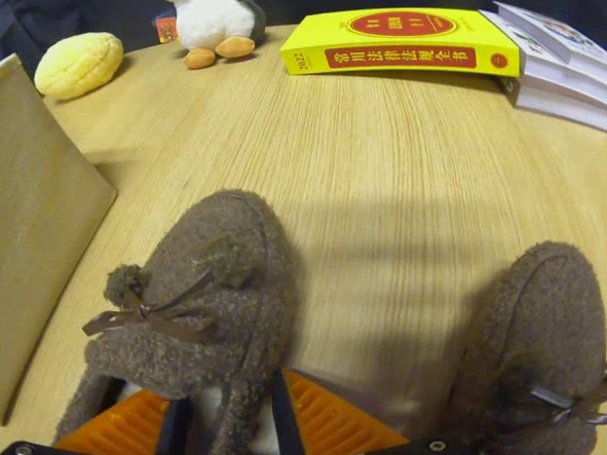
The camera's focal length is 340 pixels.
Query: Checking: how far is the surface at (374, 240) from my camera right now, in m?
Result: I'd say 0.207 m.
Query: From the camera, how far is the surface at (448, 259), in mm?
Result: Roughly 193 mm.
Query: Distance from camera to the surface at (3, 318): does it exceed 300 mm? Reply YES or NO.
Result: NO
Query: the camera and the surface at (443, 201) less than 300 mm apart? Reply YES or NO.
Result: YES
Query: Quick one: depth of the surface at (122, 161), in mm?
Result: I'd say 297 mm.
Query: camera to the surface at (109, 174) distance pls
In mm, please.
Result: Roughly 286 mm.
